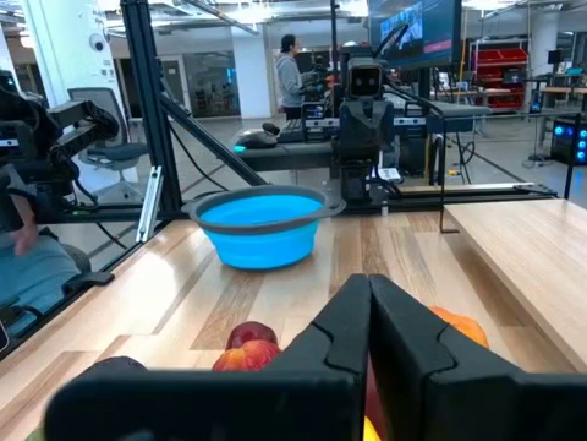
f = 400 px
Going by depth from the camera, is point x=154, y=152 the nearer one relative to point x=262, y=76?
yes
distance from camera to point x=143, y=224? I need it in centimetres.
71.8 centimeters from the camera.
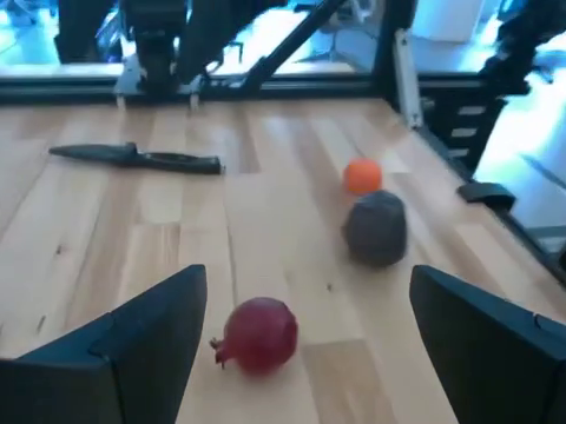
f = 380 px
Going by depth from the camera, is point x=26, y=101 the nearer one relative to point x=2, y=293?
no
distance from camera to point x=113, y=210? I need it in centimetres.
37.5 centimeters from the camera.
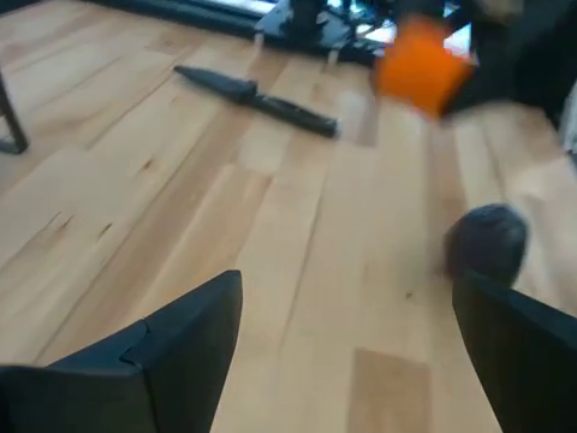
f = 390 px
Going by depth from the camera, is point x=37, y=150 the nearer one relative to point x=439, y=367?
no
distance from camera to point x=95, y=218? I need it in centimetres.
28.6 centimeters from the camera.
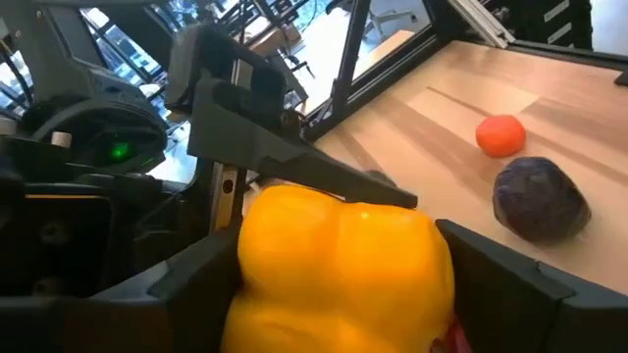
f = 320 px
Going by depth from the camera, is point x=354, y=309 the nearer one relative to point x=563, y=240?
yes
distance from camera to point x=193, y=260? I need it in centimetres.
7.4 centimeters from the camera.
